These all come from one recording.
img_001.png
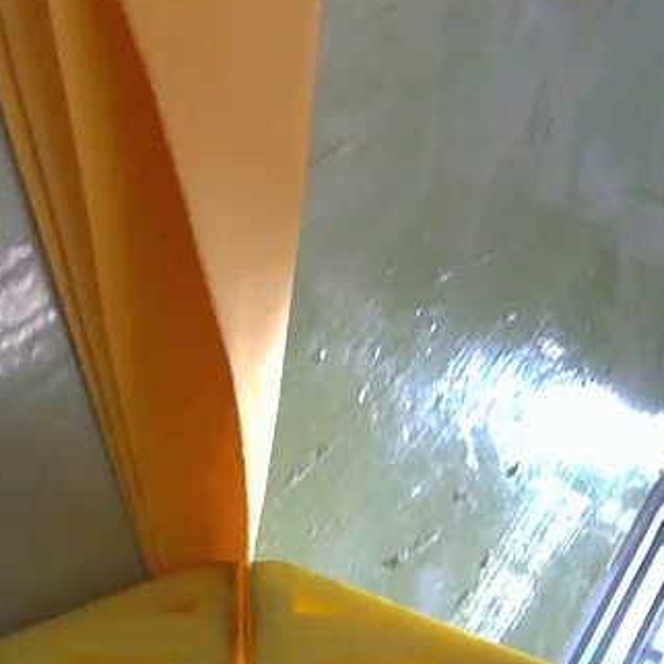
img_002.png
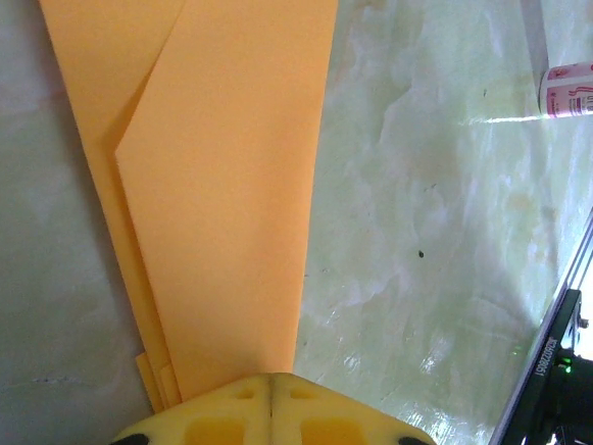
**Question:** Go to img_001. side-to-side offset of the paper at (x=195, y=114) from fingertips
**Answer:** 5 millimeters to the left

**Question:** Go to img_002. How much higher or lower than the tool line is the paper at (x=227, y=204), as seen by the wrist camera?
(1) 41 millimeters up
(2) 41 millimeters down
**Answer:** (1)

